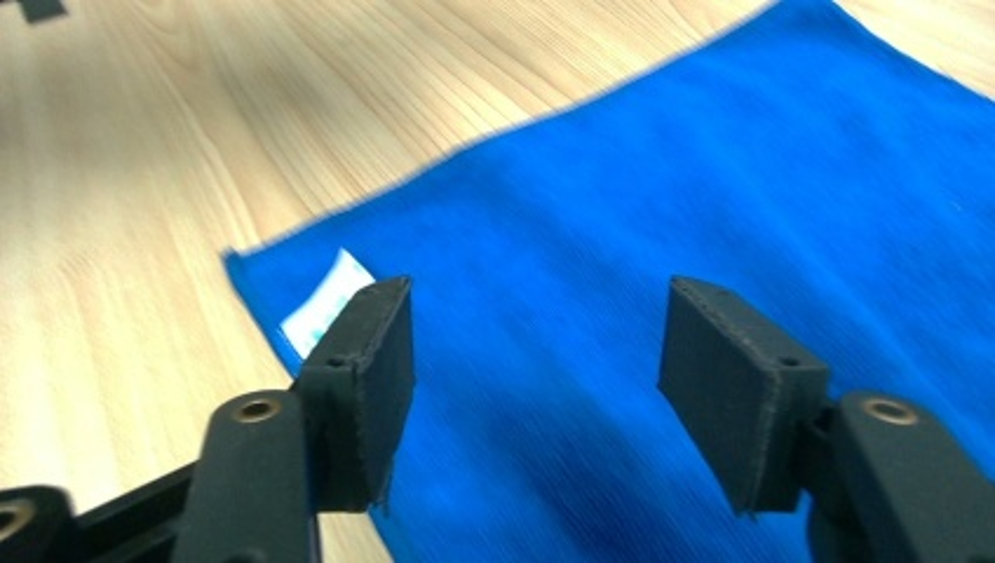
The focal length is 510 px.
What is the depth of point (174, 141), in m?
0.225
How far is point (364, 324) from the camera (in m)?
0.081
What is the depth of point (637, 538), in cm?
12.8
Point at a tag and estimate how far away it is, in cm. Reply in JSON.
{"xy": [322, 301], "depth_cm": 17.2}
